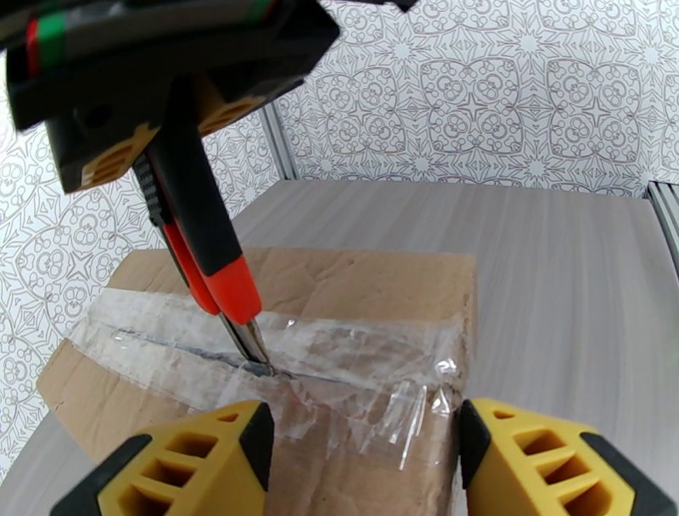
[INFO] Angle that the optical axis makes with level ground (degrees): 35
